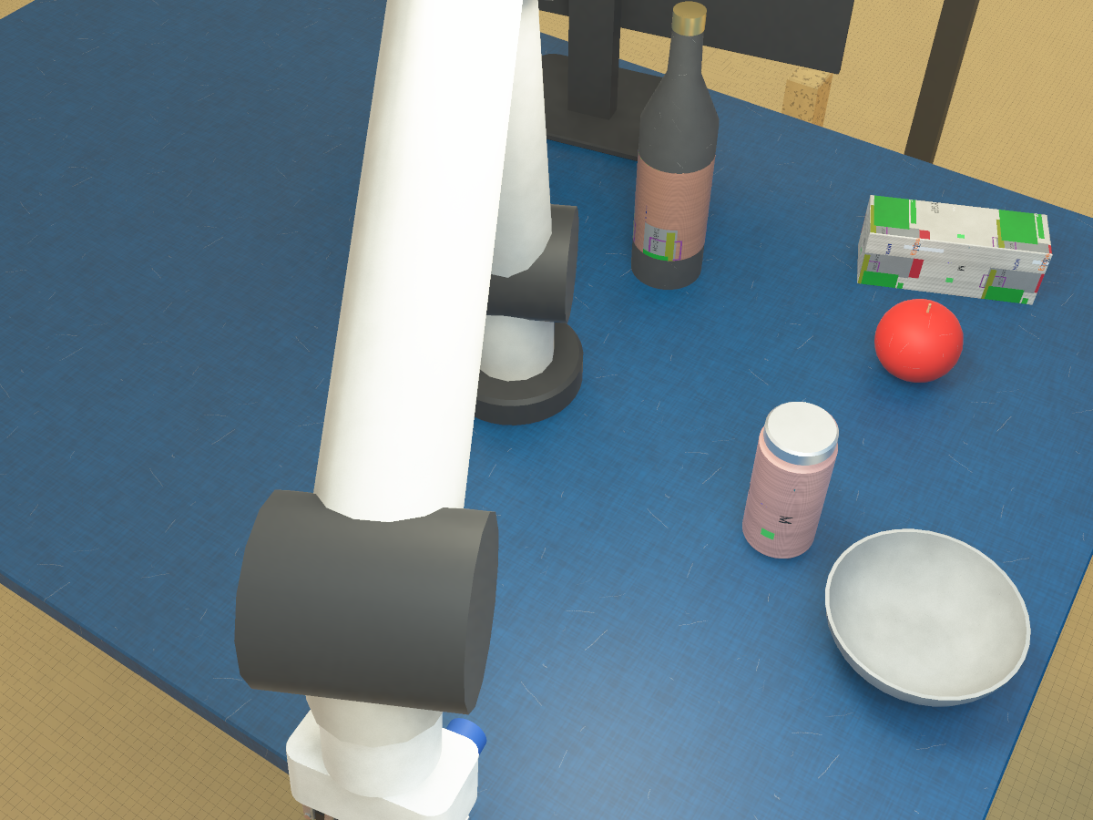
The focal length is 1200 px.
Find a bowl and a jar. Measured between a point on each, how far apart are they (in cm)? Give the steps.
Bowl: pixel (926, 617), depth ≈ 99.4 cm
Jar: pixel (790, 479), depth ≈ 95.4 cm
Gap in the image plane ≈ 16.8 cm
Depth gap = 99.4 − 95.4 = 4.0 cm
Straight-line distance = √(gap in the image plane² + depth gap²) = √(16.8² + 4.0²) = 17.3 cm
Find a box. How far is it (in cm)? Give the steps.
Pixel: (954, 250)
Opposite edges: (860, 238), (1049, 261)
Span in pixels = √((1049 − 860)² + (261 − 238)²) = 190 px
Physical span ≈ 18.7 cm
Distance from the camera = focal length × physical span ÷ span in pixels = 1200 × 18.7 ÷ 190 = 118.1 cm
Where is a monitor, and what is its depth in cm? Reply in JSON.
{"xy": [729, 26], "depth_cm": 134.2}
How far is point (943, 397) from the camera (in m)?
1.166
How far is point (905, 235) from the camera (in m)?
1.222
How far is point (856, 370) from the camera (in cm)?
119.1
